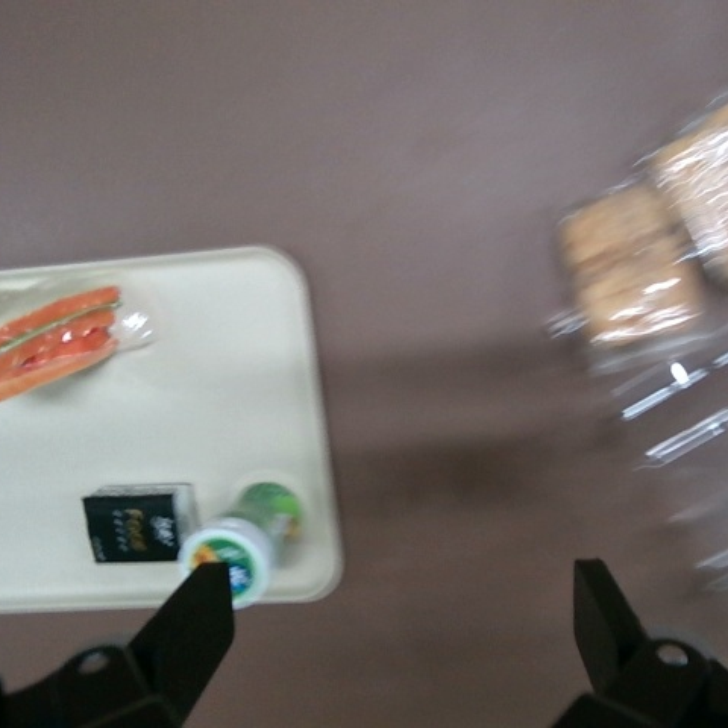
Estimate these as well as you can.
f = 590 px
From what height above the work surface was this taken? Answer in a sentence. The lens's height over the work surface is 40.6 cm.
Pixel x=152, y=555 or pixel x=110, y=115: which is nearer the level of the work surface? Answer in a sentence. Of pixel x=152, y=555 and pixel x=110, y=115, pixel x=110, y=115 is lower.
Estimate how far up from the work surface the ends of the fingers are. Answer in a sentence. The tool tip's height over the work surface is 26.5 cm.
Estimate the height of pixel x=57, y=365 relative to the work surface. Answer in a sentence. Relative to the work surface, the height of pixel x=57, y=365 is 4.7 cm.
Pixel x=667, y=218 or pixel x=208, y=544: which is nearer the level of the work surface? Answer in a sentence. Of pixel x=667, y=218 and pixel x=208, y=544, pixel x=667, y=218 is lower.
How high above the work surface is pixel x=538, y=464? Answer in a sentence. Measured up from the work surface, pixel x=538, y=464 is at 0.0 cm.
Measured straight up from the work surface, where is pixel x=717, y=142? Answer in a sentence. Measured up from the work surface, pixel x=717, y=142 is at 2.9 cm.
